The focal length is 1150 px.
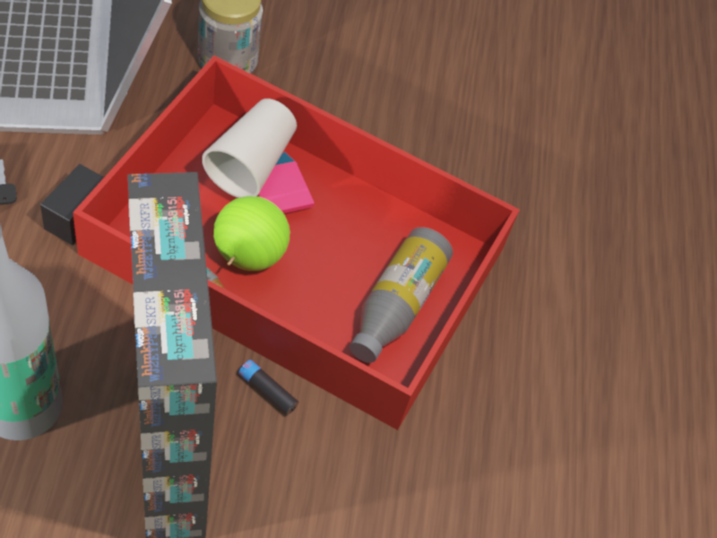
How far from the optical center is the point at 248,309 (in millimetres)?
1105

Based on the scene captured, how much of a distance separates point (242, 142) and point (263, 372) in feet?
0.797

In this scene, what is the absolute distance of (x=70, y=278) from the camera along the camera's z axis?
3.871 feet

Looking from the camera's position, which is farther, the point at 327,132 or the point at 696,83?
the point at 696,83

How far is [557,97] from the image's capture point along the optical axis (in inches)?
55.74

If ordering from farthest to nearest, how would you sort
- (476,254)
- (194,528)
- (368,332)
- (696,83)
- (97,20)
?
(696,83) > (97,20) > (476,254) > (368,332) > (194,528)

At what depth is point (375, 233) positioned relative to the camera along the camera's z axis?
1.260m

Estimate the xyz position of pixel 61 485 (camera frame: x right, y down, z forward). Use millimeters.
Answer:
(-274, 200, 1057)

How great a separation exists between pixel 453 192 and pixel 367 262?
0.395 feet

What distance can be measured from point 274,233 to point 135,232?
320 mm

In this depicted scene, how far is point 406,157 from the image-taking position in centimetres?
123.2

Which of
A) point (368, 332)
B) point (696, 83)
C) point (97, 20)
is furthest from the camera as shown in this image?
point (696, 83)

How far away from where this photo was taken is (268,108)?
1.228 metres

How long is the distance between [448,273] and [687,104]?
428 millimetres

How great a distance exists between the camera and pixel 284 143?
48.46 inches

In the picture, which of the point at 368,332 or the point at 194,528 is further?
the point at 368,332

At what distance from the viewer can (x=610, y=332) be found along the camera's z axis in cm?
123.4

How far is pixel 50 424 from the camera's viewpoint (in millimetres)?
1083

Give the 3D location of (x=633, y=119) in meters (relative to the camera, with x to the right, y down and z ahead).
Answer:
(0.339, -0.184, 1.413)

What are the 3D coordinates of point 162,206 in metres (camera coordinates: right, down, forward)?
(-0.148, -0.047, 0.867)

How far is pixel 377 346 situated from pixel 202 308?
346mm

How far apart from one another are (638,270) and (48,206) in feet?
2.114
